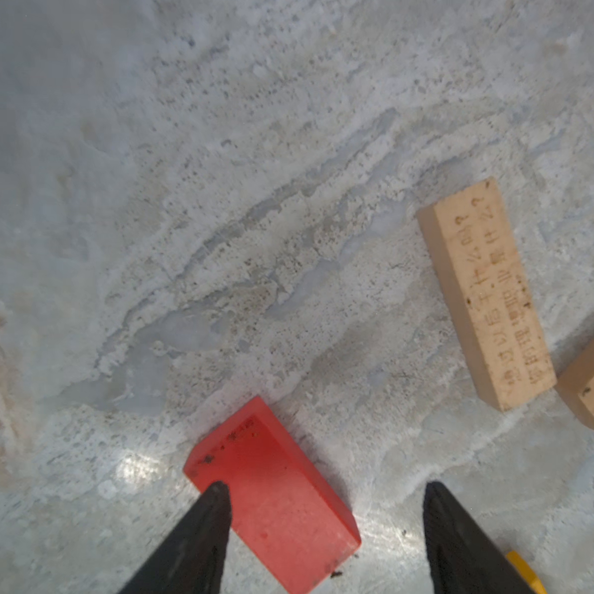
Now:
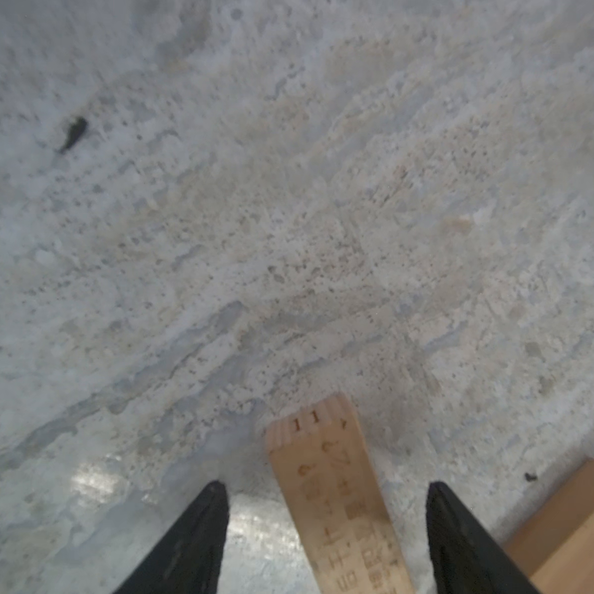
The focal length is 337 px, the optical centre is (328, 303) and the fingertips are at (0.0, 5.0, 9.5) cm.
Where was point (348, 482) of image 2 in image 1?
[491, 233]
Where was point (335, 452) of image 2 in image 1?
[481, 207]
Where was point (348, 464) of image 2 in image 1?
[491, 218]
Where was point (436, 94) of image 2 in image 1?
out of view
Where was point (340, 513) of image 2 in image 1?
[486, 258]
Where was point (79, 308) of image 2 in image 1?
[282, 111]
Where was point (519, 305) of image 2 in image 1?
out of view
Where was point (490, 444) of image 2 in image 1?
[588, 237]
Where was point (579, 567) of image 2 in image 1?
out of view
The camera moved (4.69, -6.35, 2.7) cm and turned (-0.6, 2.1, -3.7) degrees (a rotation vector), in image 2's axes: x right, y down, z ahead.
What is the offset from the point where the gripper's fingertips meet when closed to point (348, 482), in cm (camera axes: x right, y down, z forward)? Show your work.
In image 1: (491, 233)
Lens distortion: small
Without the rotation = (491, 233) rotated by (0.6, -2.1, 3.7) degrees = (481, 241)
Disparity in y = 241 - 482 = -241 px
Pixels from centre = 241 - 303 = -62 px
Depth = (focal length · move down - pixels from centre · move ahead) / disparity = (337 · (-6.35) - (-62) · 2.7) / (-241) = (-2139.95 - (-167.4)) / (-241) = -1972.55 / (-241) = 8.2 cm
Right of the camera ≈ 0.5 cm
Down from the camera ≈ 4.0 cm
From the fingertips = (right, down, depth) - fingertips = (0.5, 4.0, 8.2) - (0.0, 5.0, 9.5) = (0.5, -1.0, -1.3) cm
Between the fingers? maybe
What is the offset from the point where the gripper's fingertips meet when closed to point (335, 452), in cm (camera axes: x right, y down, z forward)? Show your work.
In image 1: (481, 207)
Lens distortion: small
Without the rotation = (481, 207) rotated by (0.6, -2.1, 3.7) degrees = (473, 214)
Disparity in y = 214 - 452 = -238 px
Pixels from centre = 214 - 303 = -89 px
Depth = (focal length · move down - pixels from centre · move ahead) / disparity = (337 · (-6.35) - (-89) · 2.7) / (-238) = (-2139.95 - (-240.3)) / (-238) = -1899.65 / (-238) = 8.0 cm
Right of the camera ≈ 0.2 cm
Down from the camera ≈ 3.3 cm
From the fingertips = (right, down, depth) - fingertips = (0.2, 3.3, 8.0) - (0.0, 5.0, 9.5) = (0.2, -1.7, -1.5) cm
Between the fingers? no
